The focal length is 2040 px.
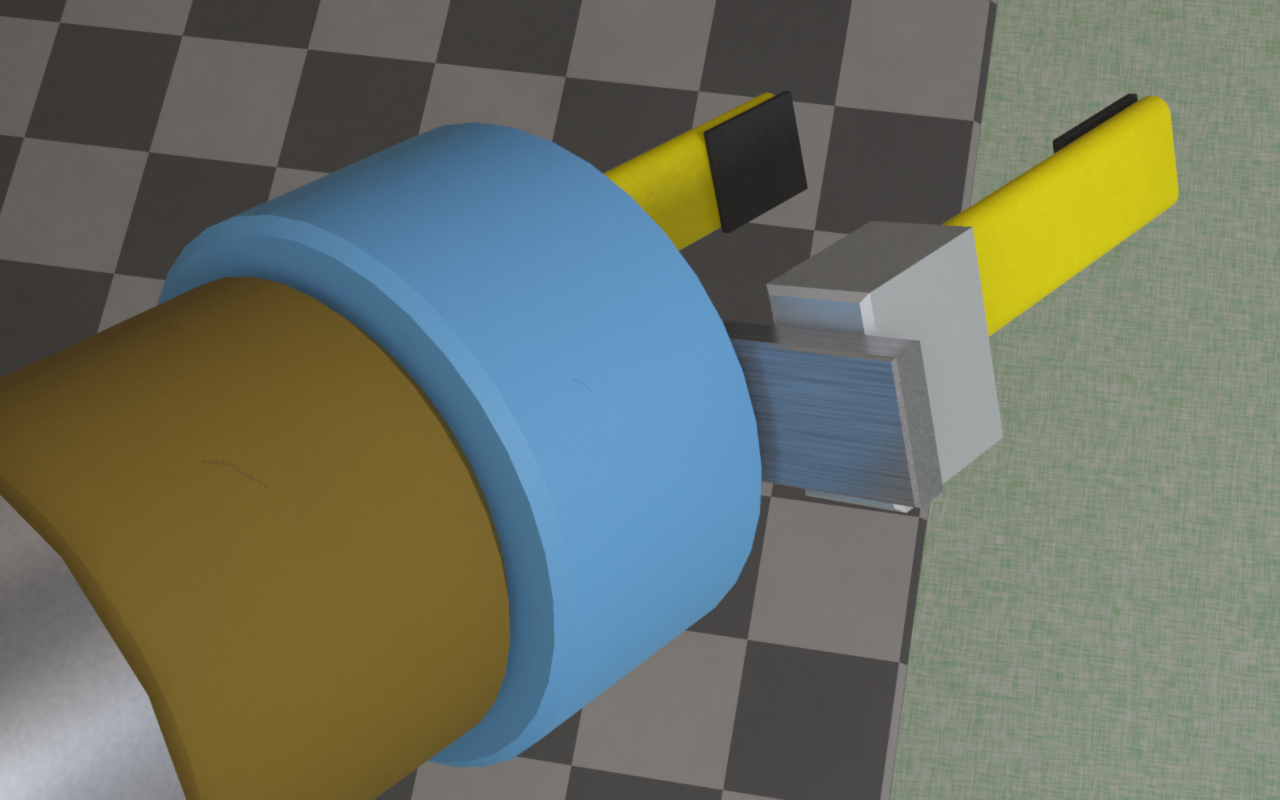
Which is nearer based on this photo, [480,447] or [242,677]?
[242,677]

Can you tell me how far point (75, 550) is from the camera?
0.202 meters

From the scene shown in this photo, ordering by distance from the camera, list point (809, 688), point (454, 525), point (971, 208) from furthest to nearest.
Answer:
point (809, 688) > point (971, 208) > point (454, 525)

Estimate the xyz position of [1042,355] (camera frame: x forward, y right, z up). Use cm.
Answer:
(155.5, 30.7, 3.4)

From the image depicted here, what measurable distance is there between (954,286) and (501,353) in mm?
63

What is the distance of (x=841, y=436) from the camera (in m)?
0.249

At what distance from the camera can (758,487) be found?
0.259 meters

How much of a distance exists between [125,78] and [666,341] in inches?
19.34

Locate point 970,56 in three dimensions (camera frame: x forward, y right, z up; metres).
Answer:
(0.662, 0.107, 0.112)

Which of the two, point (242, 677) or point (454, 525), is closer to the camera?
point (242, 677)

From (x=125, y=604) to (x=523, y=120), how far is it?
483 millimetres

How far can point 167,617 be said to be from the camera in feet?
0.667

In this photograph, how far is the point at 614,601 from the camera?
0.242 m

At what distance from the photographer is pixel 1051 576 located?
1.494 m

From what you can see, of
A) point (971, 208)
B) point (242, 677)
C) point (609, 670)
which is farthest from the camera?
point (971, 208)

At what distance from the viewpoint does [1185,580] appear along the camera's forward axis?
1.483 m

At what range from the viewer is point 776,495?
0.616m

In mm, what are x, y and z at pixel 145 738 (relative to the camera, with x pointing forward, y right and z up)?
(197, -48, -33)

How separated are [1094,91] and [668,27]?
102.2cm

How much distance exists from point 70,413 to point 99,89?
504 millimetres

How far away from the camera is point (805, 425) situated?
0.253 metres
